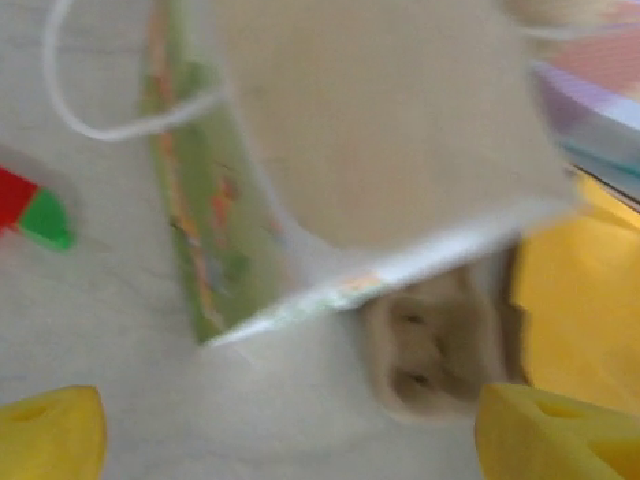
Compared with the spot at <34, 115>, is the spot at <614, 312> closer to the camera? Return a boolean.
False
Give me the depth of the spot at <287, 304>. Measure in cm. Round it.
22
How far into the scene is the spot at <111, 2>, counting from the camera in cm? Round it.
46
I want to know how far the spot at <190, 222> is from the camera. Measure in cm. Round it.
35
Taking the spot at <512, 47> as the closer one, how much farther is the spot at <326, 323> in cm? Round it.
23
